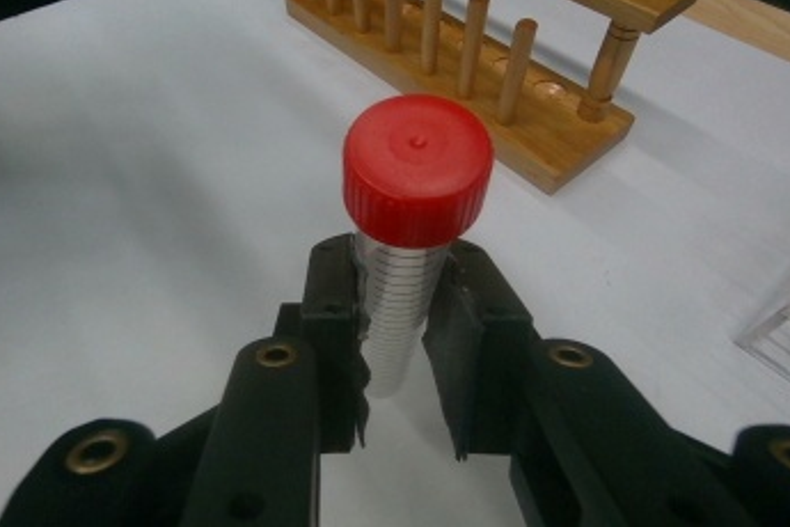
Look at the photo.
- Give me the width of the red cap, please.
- Best guess: 1.8 centimetres.
